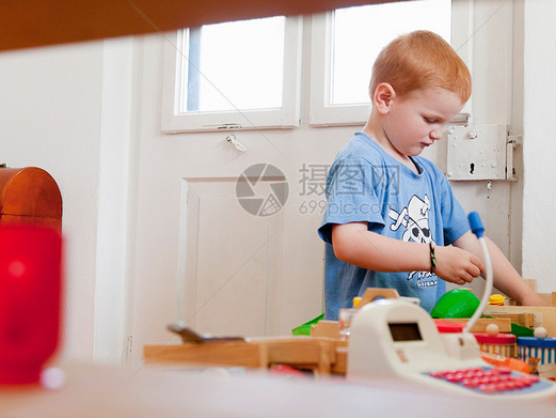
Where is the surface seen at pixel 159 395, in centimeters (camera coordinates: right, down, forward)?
(-4, 7, 27)

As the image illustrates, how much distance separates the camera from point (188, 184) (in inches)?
74.2

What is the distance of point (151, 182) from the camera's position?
197 centimetres

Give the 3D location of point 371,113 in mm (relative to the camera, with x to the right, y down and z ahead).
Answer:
(189, -191, 1453)

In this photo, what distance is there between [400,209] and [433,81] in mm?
243

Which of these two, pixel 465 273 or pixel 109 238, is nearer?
pixel 465 273

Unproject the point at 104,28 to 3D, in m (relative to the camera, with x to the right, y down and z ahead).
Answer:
(-0.09, -0.09, 0.37)

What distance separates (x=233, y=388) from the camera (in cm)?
27

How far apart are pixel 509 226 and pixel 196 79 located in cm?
86

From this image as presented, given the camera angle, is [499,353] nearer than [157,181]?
Yes

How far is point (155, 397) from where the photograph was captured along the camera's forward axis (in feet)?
0.86

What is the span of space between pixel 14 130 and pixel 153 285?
2.04ft

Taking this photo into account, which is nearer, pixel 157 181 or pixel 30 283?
pixel 30 283

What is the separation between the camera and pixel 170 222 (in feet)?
6.39

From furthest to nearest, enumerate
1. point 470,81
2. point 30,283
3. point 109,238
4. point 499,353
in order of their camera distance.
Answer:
point 109,238
point 470,81
point 499,353
point 30,283

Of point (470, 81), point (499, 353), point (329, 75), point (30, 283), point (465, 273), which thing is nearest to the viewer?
point (30, 283)

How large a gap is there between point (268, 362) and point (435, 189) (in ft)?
2.98

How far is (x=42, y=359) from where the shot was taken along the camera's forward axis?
0.33 metres

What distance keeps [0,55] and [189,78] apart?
1.46 meters

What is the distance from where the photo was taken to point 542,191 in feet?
4.55

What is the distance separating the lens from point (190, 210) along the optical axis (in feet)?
6.23

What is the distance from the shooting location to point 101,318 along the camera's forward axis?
6.49 ft

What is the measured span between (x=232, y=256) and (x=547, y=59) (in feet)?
2.94
